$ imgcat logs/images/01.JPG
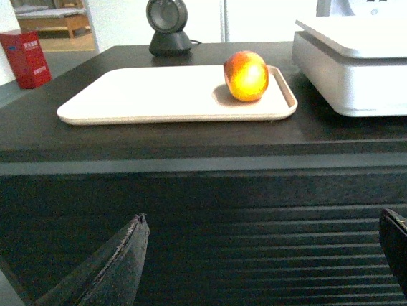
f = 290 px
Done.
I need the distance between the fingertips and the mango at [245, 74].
30.2cm.
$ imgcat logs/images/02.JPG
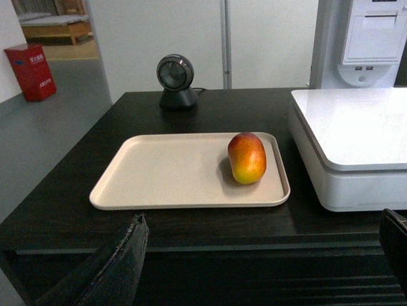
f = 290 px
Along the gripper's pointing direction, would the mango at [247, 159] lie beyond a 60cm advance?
No.
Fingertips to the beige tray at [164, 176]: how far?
40.6cm.
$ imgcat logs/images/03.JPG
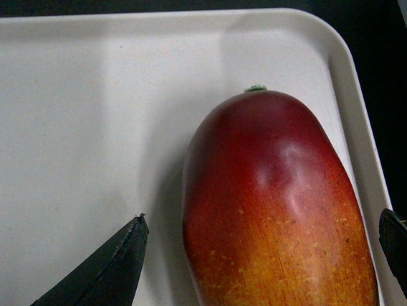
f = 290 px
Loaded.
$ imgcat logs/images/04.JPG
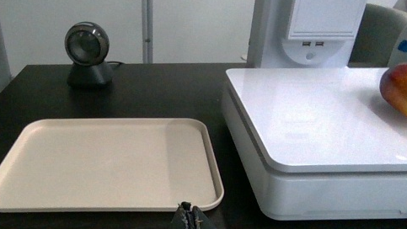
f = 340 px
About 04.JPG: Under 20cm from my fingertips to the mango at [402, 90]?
No.
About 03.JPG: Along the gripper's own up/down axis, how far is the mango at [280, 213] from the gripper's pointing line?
Up 1.9cm.
